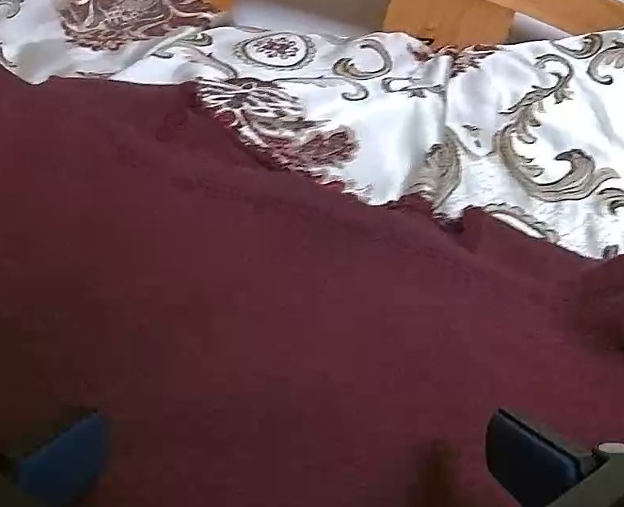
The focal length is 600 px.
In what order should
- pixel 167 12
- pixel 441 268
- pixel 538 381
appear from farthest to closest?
pixel 167 12
pixel 441 268
pixel 538 381

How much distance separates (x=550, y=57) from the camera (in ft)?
1.462

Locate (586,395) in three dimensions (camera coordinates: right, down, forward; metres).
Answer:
(0.107, 0.054, 0.209)

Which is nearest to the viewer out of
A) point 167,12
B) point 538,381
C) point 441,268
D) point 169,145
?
point 538,381

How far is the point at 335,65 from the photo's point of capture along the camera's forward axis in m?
0.454

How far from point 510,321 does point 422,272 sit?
44mm

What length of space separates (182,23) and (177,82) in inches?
5.43

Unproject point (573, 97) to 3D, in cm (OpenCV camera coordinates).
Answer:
(19.2, -11.6, 39.7)

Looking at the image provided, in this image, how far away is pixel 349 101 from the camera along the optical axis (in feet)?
1.304

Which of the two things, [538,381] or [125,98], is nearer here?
[538,381]

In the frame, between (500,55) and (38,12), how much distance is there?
1.272 ft

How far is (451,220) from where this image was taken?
31.7cm

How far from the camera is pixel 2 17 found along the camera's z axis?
417 millimetres

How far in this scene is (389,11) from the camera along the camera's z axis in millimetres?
520

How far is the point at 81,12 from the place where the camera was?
1.507ft

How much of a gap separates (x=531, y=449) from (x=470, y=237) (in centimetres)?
20.0

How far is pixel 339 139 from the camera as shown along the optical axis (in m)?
0.339

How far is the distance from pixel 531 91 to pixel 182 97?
0.831 feet

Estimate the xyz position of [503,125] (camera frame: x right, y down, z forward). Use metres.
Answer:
(0.132, -0.088, 0.389)

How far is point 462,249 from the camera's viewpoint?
27.6cm

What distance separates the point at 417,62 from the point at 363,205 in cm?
25.0

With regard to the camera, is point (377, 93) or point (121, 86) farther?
point (377, 93)

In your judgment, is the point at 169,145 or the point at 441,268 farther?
the point at 169,145
